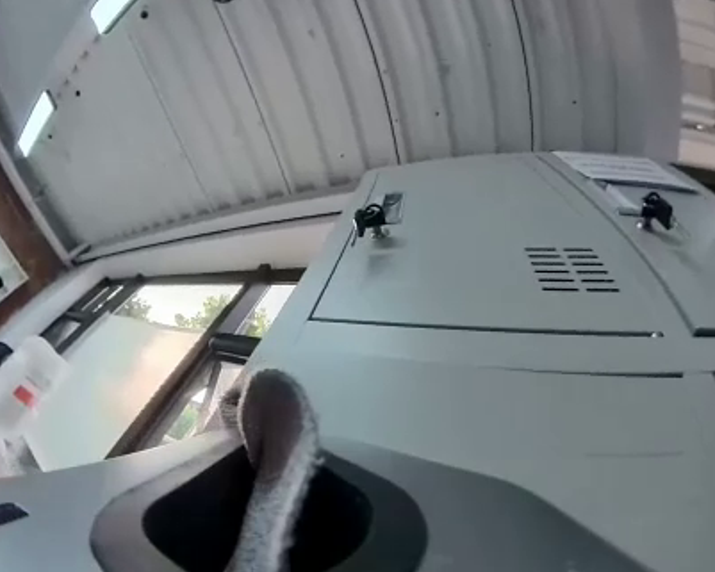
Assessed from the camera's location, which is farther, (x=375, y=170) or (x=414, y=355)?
(x=375, y=170)

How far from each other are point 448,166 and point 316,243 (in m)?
1.277

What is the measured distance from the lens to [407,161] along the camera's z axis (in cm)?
158.5

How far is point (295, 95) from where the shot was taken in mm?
1383

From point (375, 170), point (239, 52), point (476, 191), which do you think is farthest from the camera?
point (239, 52)

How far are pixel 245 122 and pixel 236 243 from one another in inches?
33.62

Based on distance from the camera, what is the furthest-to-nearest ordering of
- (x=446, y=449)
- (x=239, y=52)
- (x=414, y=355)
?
(x=239, y=52) → (x=414, y=355) → (x=446, y=449)

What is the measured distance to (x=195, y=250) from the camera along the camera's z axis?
1936 millimetres

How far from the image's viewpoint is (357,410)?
0.144 m

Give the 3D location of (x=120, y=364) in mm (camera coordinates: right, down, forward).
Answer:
(-1506, 530, 1266)

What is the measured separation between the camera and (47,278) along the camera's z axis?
2249mm

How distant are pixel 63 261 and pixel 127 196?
211.8 centimetres

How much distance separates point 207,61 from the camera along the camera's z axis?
1.247m

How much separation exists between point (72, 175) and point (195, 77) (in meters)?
2.345

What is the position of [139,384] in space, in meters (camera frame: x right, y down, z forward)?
(-1.170, 0.564, 1.116)

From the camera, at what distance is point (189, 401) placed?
3.429 ft

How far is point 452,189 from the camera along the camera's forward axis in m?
0.379

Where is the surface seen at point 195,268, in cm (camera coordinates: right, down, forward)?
(-140.4, -16.6, 206.5)

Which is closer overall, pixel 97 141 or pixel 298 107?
pixel 298 107

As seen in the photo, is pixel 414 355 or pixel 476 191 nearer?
pixel 414 355

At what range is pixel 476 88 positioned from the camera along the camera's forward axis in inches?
50.09

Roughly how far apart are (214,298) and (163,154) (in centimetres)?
131.9

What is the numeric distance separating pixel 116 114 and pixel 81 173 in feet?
3.849
